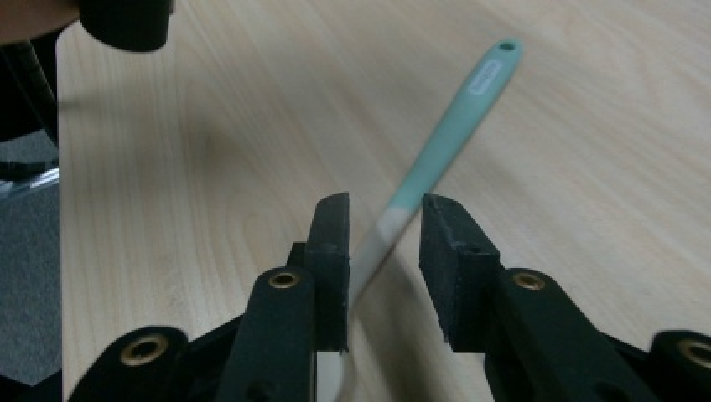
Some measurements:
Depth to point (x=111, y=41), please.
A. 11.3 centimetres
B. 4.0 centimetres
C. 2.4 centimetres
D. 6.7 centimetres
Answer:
A
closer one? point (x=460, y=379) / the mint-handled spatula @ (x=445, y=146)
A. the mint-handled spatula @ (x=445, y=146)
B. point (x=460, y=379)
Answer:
B
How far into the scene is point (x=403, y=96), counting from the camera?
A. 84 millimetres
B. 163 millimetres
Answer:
B
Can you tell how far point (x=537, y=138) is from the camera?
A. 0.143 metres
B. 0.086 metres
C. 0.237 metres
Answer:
A
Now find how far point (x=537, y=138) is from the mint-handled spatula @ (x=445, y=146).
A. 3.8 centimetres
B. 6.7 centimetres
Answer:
A
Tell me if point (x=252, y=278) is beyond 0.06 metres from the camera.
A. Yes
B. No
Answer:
A
